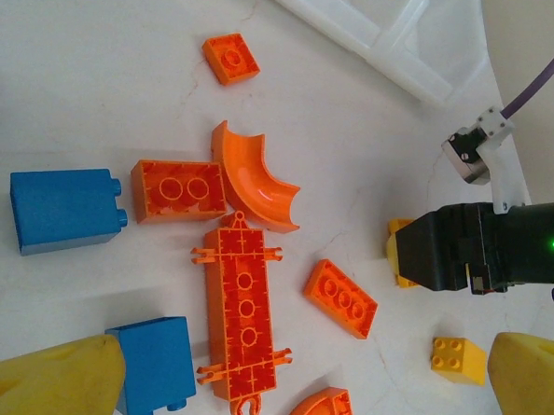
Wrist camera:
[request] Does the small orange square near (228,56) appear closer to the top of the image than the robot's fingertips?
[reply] Yes.
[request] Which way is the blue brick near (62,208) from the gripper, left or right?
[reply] Confirmed: left.
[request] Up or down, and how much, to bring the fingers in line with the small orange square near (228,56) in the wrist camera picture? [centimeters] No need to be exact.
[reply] It's 6 cm up.
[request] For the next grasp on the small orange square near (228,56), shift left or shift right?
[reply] Left, no doubt.
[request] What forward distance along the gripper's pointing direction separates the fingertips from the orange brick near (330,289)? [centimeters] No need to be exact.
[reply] 16 cm ahead.
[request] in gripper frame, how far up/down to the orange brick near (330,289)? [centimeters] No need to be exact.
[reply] The gripper should go 10 cm down.
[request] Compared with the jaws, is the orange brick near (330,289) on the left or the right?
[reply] It's right for the orange brick near (330,289).
